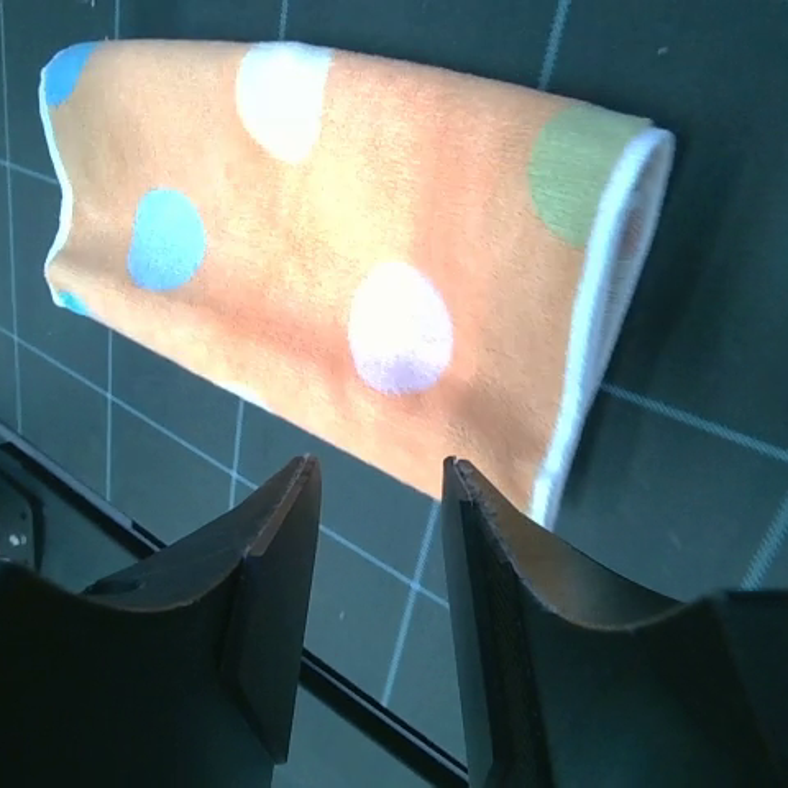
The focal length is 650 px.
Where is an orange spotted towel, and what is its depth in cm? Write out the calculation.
Location: (389, 250)
Edges: (275, 412), (374, 58)
Span in the image = sqrt((374 - 275)**2 + (412 - 58)**2) = 368 px
True span ~ 12.7 cm
Depth = focal length * true span / span in the image = 650 * 12.7 / 368 = 22.4 cm
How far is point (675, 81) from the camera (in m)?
0.170
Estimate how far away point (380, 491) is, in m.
0.264
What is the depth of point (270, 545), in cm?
8.8
